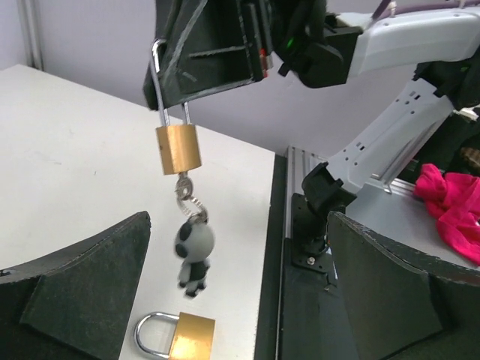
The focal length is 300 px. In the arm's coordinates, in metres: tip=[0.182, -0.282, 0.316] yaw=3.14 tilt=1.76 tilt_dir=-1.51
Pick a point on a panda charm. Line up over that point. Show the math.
Panda charm: at (193, 252)
Where the gripper would land: below the image
Error right in the image ≈ -0.015 m
Error up in the image ≈ 0.009 m
Image right, in the arm's axes = (cos(yaw), sin(yaw)) = (cos(3.14), sin(3.14)) = (-1.000, 0.002)
Image up, in the arm's axes = (-sin(yaw), cos(yaw)) = (-0.002, -1.000)
Move = error right × image right + error up × image up = -0.015 × (-1.000, 0.002) + 0.009 × (-0.002, -1.000) = (0.015, -0.009) m
Target = tip + move = (0.182, -0.282) + (0.015, -0.009) = (0.197, -0.291) m
Length of the move = √(0.015² + (-0.009)²) = 0.017 m
Already lined up (within 0.02 m)? 0.017 < 0.02, so yes
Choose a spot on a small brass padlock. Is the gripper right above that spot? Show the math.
Small brass padlock: at (178, 148)
Where the gripper would land: below the image
Error right in the image ≈ -0.038 m
Error up in the image ≈ 0.032 m
Image right, in the arm's axes = (cos(yaw), sin(yaw)) = (cos(3.14), sin(3.14)) = (-1.000, 0.002)
Image up, in the arm's axes = (-sin(yaw), cos(yaw)) = (-0.002, -1.000)
Move = error right × image right + error up × image up = -0.038 × (-1.000, 0.002) + 0.032 × (-0.002, -1.000) = (0.038, -0.032) m
Target = tip + move = (0.182, -0.282) + (0.038, -0.032) = (0.220, -0.314) m
Length of the move = √(0.038² + (-0.032)²) = 0.050 m
Lined up (within 0.02 m)? 0.050 ≥ 0.02, so no
